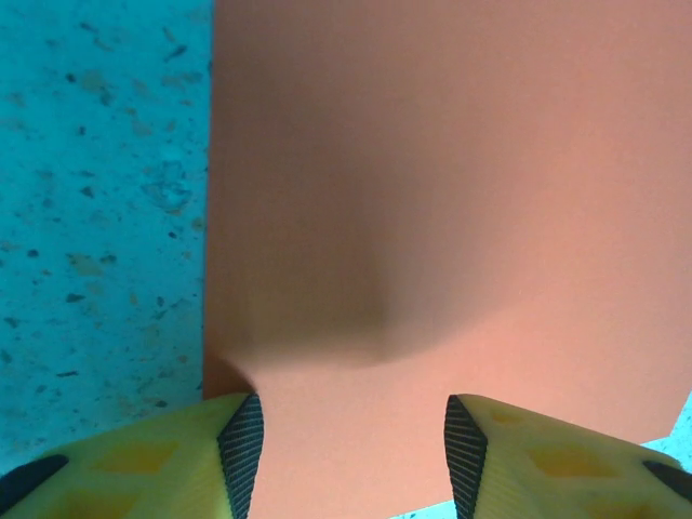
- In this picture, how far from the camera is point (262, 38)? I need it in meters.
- The depth is 0.067 meters.
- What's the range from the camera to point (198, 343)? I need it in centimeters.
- Looks like 8.2 centimeters.
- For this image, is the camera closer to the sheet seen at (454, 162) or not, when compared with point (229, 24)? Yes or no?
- no
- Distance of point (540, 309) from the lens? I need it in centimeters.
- Estimated at 11.8 centimeters.
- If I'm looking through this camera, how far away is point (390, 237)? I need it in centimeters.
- It's roughly 9.0 centimeters from the lens.
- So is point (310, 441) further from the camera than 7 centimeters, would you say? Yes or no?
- yes
